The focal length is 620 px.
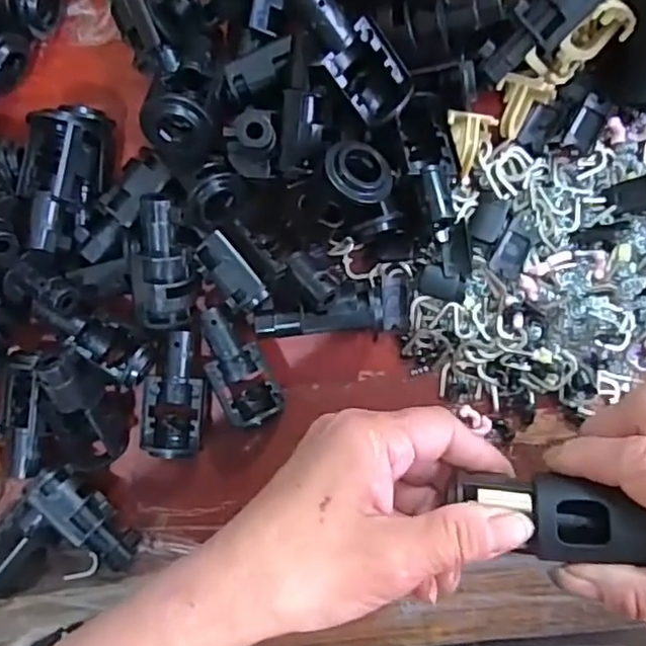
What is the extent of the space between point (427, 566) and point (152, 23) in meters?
0.23

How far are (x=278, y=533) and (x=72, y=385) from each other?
0.11 metres

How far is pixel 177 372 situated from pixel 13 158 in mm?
109

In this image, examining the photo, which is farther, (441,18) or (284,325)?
(284,325)

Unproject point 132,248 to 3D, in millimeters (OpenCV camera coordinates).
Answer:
(-76, -30, 245)

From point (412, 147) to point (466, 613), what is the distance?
0.657ft

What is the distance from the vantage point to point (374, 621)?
265 millimetres

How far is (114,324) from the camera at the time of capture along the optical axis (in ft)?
0.87

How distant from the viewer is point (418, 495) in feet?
0.80

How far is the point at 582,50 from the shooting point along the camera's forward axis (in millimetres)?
249

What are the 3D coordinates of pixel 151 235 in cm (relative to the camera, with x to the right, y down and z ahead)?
(-6.7, -3.4, 24.1)

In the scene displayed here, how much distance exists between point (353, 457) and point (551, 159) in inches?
6.28

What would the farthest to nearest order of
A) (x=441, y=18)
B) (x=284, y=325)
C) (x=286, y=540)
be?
(x=284, y=325)
(x=441, y=18)
(x=286, y=540)

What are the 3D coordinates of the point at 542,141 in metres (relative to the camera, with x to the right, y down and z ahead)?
(0.094, -0.078, 0.268)

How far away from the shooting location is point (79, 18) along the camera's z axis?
0.889 ft

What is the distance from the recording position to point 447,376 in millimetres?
278

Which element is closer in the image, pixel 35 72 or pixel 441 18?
pixel 441 18

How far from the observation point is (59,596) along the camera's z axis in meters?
0.27

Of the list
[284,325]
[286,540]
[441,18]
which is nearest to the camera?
[286,540]

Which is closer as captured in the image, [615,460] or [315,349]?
[615,460]

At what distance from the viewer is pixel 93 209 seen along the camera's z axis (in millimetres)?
259

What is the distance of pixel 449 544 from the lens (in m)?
0.20

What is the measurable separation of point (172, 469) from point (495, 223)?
18.1cm
